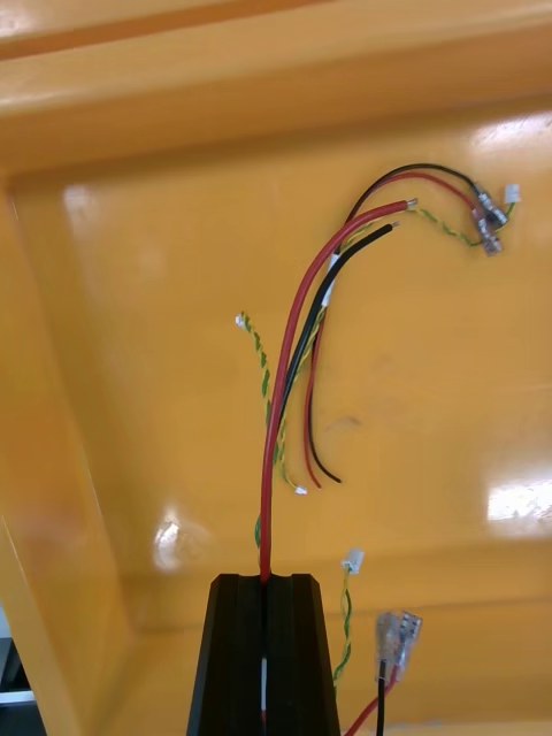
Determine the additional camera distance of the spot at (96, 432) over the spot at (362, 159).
0.043 m

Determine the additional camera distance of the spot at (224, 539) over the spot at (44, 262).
0.043 m

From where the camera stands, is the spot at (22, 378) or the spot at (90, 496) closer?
the spot at (22, 378)

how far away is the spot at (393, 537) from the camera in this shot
0.255 m

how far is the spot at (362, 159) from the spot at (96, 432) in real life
0.188 m

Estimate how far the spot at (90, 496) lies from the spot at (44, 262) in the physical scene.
0.126 m

